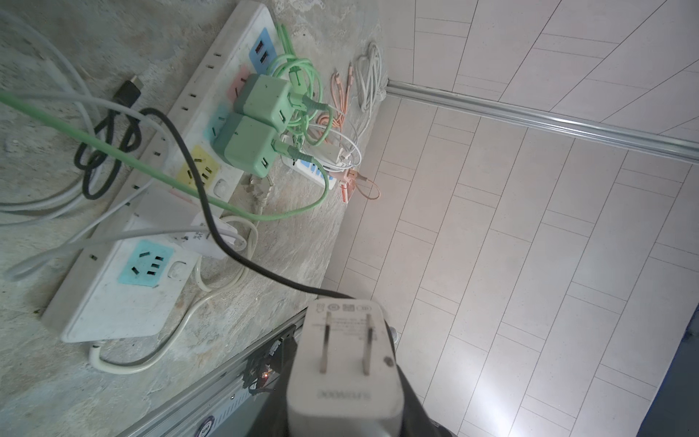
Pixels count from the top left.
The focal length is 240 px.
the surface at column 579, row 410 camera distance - 692 mm.
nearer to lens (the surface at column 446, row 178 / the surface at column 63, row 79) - The surface at column 63, row 79.
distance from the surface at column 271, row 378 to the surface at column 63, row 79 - 595 mm.
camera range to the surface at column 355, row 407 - 61 mm.
